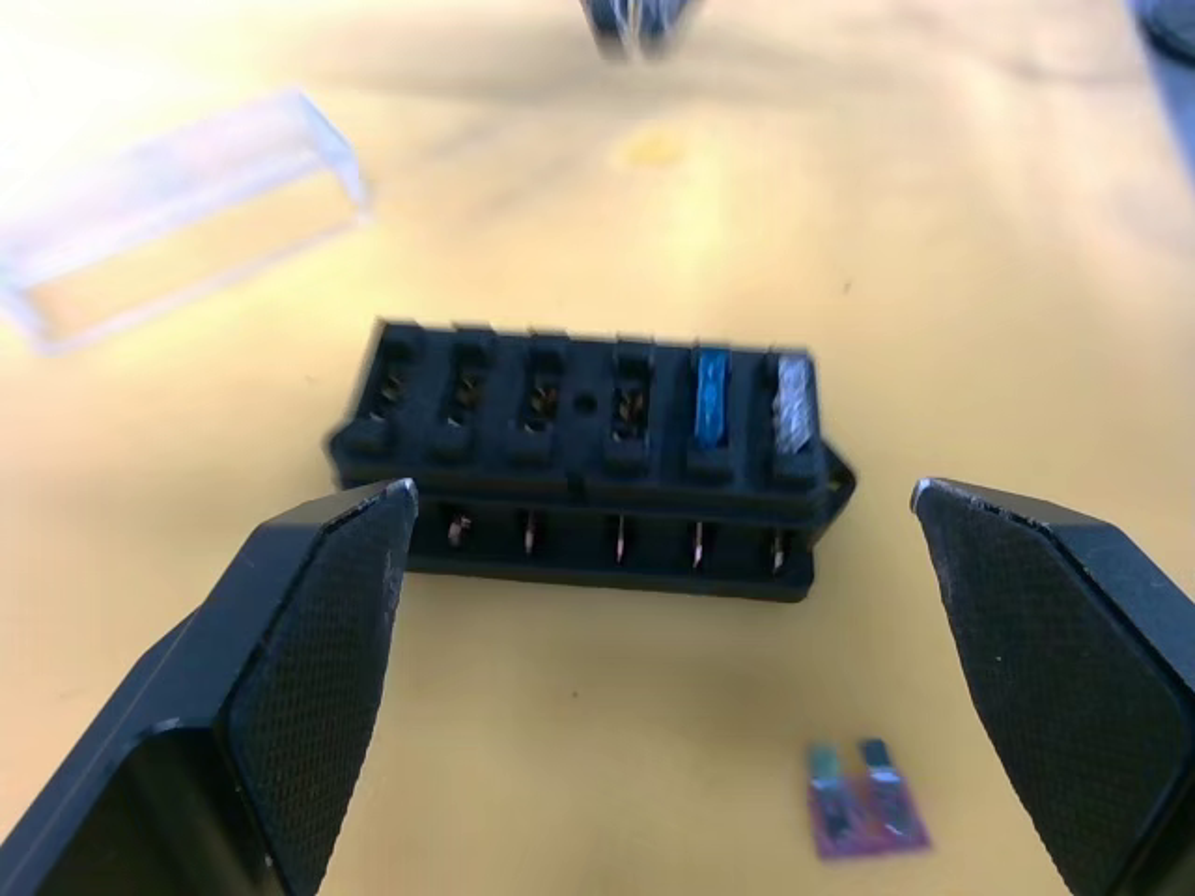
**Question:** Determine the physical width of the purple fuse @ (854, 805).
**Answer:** 0.7 inches

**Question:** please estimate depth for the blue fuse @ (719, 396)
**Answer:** 5.3 inches

